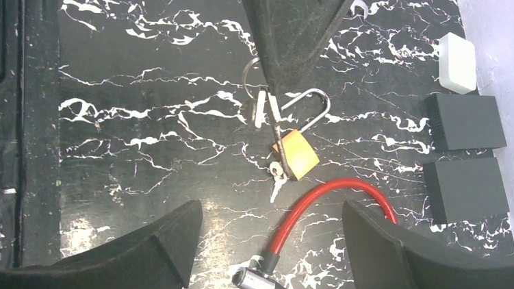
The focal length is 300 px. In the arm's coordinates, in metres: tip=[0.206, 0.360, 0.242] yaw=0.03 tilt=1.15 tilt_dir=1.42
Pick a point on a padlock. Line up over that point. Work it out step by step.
Padlock: pixel (302, 157)
Spot straight below the gripper: (197, 224)
Gap right in the image ≈ 0.129 m
Gap up in the image ≈ 0.086 m
Image right, in the arm's axes = (cos(yaw), sin(yaw)) = (cos(0.03), sin(0.03)) = (1.000, 0.030)
Image up, in the arm's axes = (-sin(yaw), cos(yaw)) = (-0.030, 1.000)
Move = gap right × image right + gap up × image up = 0.129 × (1.000, 0.030) + 0.086 × (-0.030, 1.000) = (0.126, 0.090) m
New position = tip + move = (0.206, 0.360) + (0.126, 0.090) = (0.332, 0.450) m
Length of the move = √(0.126² + 0.090²) = 0.155 m
Lined up to begin with (within 0.02 m)? 0.155 ≥ 0.02, so no
